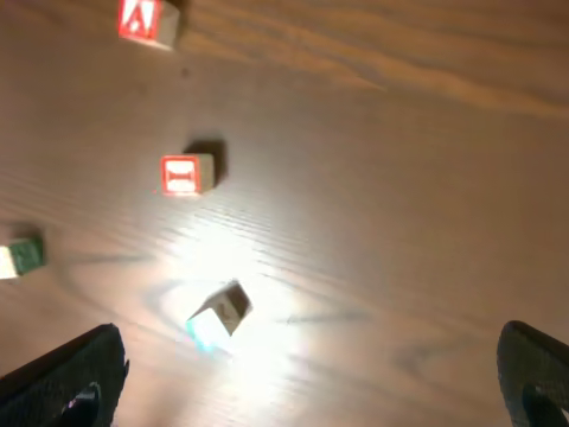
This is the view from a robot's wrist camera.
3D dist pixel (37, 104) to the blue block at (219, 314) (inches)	9.6
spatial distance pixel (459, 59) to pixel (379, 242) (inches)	5.7
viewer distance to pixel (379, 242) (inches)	12.0
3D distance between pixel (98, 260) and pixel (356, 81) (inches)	11.0
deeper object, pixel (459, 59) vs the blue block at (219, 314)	blue block at (219, 314)
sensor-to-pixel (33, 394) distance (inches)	2.7
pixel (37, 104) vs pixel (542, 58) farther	pixel (37, 104)
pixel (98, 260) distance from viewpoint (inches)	14.5
